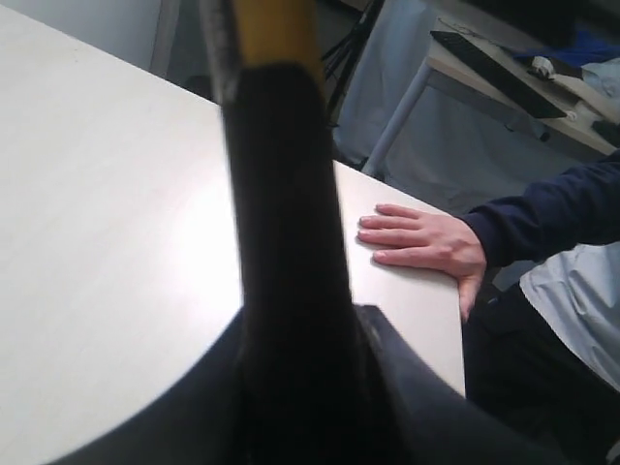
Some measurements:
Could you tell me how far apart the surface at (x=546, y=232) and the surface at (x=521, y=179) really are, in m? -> 0.997
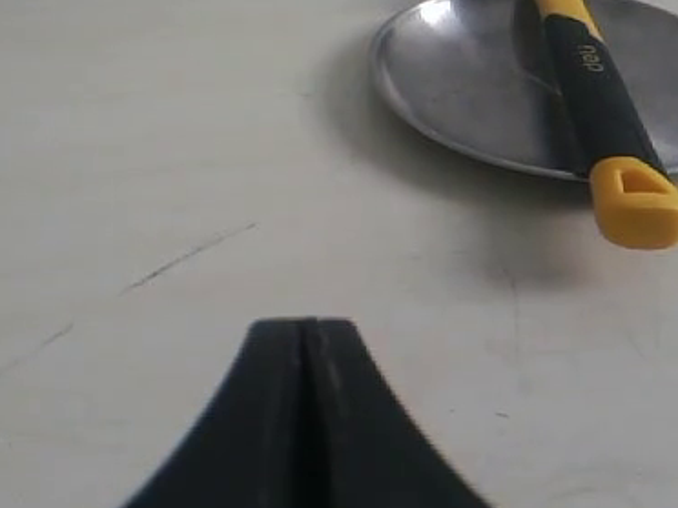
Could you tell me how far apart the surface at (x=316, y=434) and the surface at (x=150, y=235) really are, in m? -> 0.311
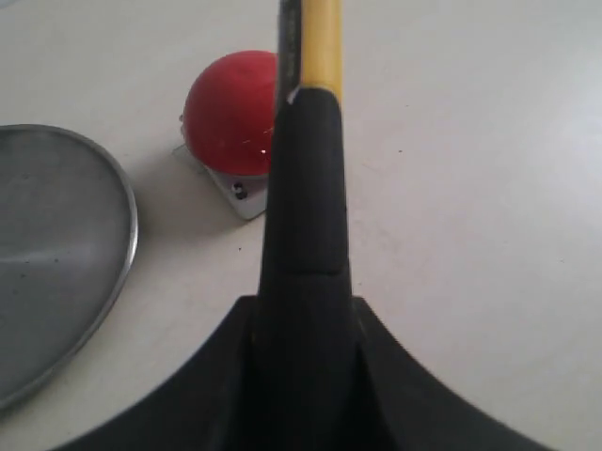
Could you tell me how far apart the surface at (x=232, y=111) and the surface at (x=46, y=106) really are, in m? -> 0.192
